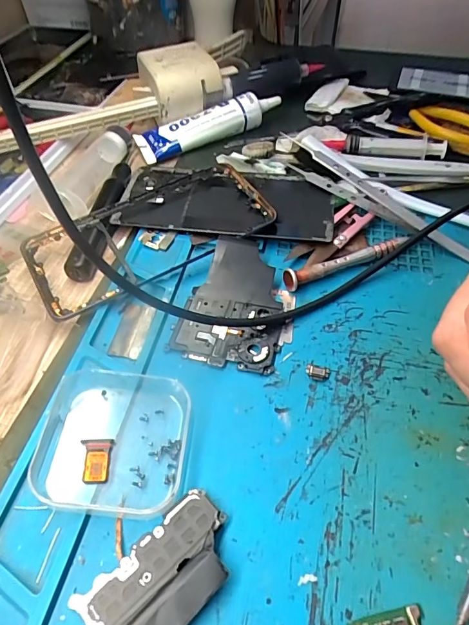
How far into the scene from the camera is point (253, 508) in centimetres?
18.5

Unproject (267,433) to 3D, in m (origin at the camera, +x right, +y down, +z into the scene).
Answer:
(0.016, 0.059, 0.207)

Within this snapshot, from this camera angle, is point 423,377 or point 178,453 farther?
point 423,377

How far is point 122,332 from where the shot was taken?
0.247 meters

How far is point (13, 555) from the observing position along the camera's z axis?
6.87 inches

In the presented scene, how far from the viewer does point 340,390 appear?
22.1cm

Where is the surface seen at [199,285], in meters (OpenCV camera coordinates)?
(-0.022, -0.017, 0.268)

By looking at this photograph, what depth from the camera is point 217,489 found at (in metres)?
0.191

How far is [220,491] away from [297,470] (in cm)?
3.7

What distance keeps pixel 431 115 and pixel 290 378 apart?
32.1 cm

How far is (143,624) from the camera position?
0.506 ft

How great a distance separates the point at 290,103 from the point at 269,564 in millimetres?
392

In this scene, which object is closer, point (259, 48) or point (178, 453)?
point (178, 453)

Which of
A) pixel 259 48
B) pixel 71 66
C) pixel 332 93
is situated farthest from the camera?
pixel 259 48

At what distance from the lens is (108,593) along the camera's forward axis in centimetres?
16.1

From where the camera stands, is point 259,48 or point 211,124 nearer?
point 211,124

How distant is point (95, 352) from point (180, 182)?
0.475 ft

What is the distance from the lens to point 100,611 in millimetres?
157

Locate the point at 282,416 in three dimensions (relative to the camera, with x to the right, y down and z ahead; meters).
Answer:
(0.024, 0.052, 0.213)

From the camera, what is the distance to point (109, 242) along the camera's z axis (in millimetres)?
283

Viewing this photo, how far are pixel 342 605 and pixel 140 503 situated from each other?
0.090 m

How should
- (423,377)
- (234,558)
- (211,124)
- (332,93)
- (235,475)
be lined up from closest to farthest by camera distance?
1. (234,558)
2. (235,475)
3. (423,377)
4. (211,124)
5. (332,93)

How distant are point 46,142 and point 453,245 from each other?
0.335 m
